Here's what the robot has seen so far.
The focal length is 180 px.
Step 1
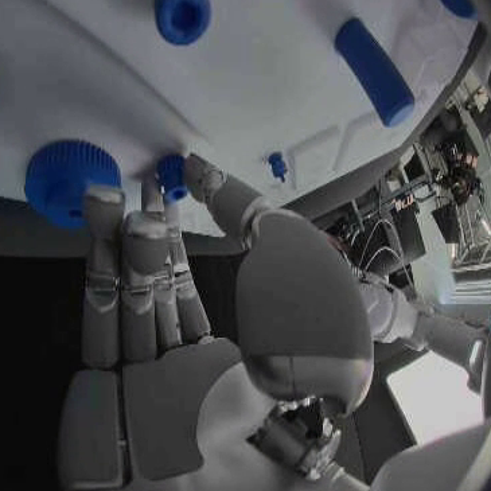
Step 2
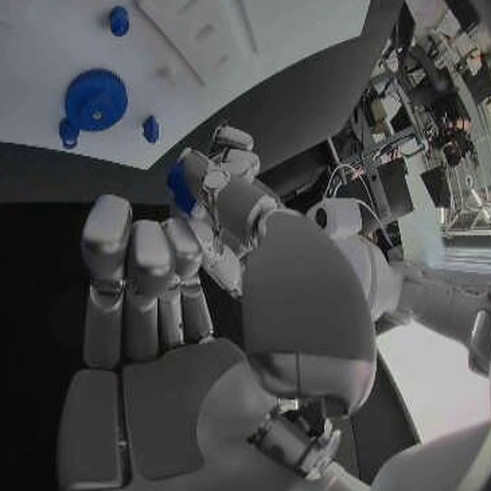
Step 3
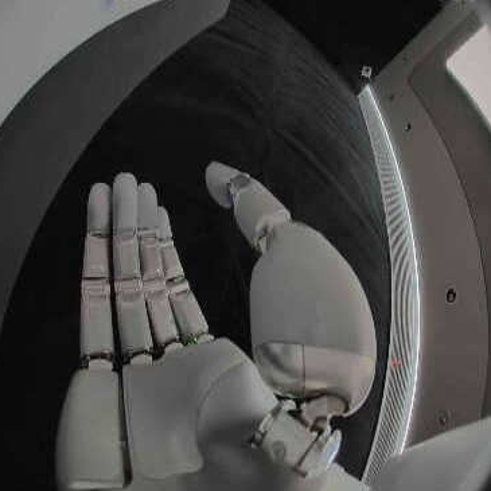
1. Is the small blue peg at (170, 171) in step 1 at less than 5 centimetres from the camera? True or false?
False.
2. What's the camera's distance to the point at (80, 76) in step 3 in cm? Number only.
11.5
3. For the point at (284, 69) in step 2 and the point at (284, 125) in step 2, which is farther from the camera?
point at (284, 125) in step 2
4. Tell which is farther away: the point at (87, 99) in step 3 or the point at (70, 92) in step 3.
point at (87, 99) in step 3
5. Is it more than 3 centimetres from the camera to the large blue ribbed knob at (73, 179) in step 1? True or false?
True.
